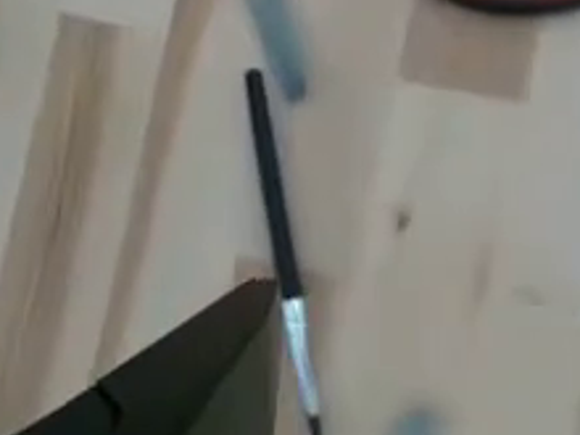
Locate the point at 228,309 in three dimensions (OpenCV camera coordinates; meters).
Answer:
(-0.007, 0.010, 0.097)

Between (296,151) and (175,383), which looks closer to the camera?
(175,383)

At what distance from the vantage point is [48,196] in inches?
13.12

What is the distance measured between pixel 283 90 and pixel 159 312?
94 millimetres

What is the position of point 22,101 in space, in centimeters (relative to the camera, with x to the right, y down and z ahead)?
(-10.2, -4.5, 33.7)

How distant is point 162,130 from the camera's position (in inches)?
12.84

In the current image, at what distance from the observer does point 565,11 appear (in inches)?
11.79

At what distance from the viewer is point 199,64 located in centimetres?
32.5

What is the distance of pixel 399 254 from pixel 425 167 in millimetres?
33

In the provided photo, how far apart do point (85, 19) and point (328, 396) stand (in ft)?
0.557

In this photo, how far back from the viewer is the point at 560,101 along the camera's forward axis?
0.981ft

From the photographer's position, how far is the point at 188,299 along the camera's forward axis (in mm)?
321

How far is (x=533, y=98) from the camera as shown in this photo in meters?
0.301

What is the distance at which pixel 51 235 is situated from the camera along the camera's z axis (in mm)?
332

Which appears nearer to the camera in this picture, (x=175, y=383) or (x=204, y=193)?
(x=175, y=383)

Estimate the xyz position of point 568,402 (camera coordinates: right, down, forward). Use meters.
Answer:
(0.097, 0.064, 0.295)

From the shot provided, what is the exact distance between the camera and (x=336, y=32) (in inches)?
12.42

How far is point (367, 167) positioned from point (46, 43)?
0.441 feet

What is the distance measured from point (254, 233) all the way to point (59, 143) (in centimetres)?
8.4

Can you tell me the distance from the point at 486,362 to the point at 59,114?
185 mm

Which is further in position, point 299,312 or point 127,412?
point 299,312
